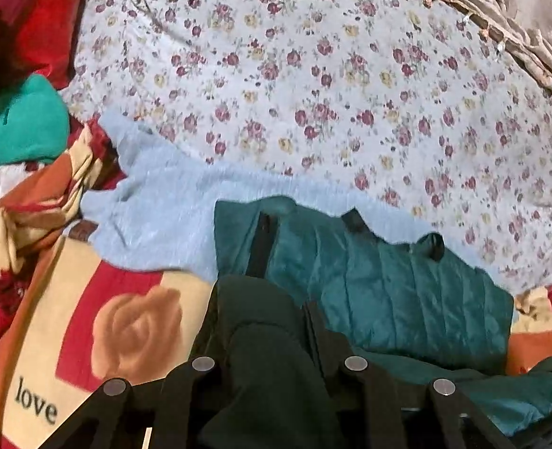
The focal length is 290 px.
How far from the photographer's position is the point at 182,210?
39.3cm

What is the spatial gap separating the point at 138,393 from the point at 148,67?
1.791 ft

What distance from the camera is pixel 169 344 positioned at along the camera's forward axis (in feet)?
0.826

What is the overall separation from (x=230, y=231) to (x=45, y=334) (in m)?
0.241

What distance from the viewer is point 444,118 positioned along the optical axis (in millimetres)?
451

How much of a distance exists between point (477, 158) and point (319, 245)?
1.399 ft

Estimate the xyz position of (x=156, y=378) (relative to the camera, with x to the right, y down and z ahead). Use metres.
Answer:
(-0.109, 0.138, 0.224)

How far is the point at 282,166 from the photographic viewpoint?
1.550ft

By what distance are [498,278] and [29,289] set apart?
78.8 centimetres

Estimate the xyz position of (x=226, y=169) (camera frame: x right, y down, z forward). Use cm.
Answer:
(-7.4, -8.2, 42.9)

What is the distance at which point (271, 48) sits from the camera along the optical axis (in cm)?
44.7

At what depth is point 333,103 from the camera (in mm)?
456

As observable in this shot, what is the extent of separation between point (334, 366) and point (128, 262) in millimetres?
295

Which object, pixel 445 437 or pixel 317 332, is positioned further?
pixel 317 332

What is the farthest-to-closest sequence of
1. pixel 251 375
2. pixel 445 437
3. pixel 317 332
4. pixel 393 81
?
pixel 393 81 > pixel 317 332 > pixel 251 375 > pixel 445 437

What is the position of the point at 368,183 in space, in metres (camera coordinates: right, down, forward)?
(0.157, -0.071, 0.478)

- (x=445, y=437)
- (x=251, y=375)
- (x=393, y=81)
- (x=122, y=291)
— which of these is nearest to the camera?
(x=445, y=437)

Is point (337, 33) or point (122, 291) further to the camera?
point (337, 33)

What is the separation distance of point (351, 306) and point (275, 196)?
0.613 ft

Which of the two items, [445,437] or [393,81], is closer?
[445,437]

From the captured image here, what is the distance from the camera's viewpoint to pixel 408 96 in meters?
0.446

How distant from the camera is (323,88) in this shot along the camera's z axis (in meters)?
0.454

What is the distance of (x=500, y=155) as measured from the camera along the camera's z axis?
1.540 feet
